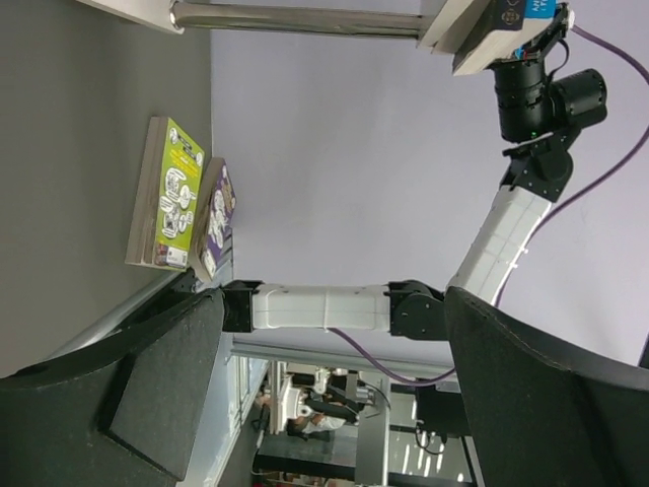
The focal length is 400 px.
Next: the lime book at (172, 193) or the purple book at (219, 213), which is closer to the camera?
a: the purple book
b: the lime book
b
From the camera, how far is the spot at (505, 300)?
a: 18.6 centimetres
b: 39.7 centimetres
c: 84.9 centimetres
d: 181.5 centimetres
c
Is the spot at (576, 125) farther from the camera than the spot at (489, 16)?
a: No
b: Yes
b
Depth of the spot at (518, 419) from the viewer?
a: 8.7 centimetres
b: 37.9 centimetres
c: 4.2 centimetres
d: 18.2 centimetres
a
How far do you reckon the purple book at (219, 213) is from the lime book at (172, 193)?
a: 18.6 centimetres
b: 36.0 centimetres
a
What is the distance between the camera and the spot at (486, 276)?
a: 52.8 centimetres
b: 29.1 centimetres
a
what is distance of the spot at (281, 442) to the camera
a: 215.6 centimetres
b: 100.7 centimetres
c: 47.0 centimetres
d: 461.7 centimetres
d
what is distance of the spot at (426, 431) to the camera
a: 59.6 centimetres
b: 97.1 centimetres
b
